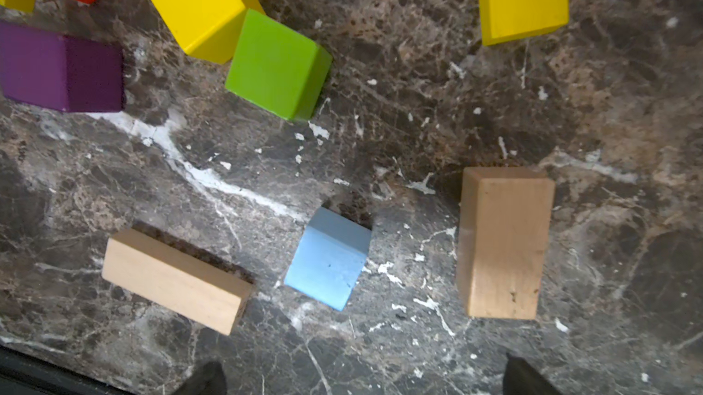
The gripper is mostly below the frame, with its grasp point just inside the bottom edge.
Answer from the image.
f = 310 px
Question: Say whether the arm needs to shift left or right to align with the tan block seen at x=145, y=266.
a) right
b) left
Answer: b) left

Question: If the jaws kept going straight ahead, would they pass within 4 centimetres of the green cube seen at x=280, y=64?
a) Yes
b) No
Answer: b) No

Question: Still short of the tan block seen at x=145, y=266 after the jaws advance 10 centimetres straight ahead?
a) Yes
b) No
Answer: b) No

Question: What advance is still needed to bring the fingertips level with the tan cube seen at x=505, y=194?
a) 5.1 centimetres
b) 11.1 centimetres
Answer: a) 5.1 centimetres

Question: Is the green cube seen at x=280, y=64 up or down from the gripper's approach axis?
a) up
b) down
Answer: a) up

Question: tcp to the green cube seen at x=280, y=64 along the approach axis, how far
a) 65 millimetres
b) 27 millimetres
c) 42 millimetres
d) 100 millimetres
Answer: a) 65 millimetres

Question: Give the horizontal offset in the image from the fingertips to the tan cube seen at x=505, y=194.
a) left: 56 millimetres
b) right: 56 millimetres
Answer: b) right: 56 millimetres

